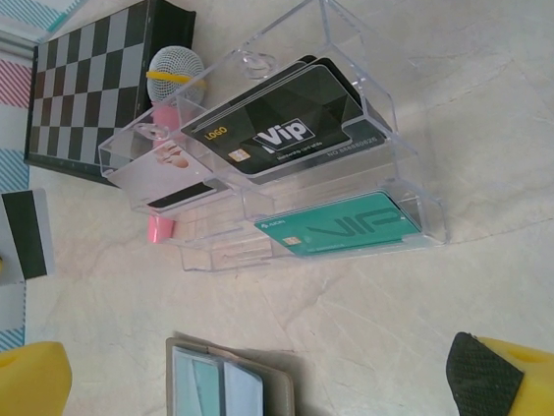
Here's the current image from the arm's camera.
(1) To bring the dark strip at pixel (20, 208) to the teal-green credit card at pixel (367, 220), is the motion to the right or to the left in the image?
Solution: Right.
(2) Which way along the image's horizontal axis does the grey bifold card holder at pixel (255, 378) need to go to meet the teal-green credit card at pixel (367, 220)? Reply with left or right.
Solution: Right.
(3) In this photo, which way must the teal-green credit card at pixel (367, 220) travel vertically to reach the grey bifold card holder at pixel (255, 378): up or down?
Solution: Down.
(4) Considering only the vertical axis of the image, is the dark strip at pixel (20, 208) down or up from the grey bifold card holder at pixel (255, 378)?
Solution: Up.
